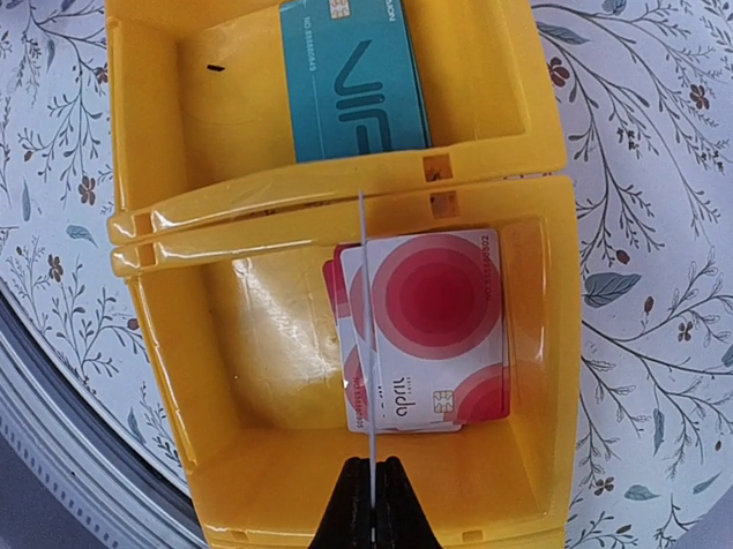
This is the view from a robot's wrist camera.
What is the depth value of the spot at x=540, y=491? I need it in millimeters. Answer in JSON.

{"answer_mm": 114}

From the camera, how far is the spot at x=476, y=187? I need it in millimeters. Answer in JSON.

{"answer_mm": 94}

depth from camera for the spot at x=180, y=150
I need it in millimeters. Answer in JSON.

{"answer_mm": 175}

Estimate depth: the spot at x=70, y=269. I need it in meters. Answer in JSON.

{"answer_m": 0.206}

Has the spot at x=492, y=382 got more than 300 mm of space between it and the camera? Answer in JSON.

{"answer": false}

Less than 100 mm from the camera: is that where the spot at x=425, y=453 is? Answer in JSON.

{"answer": false}

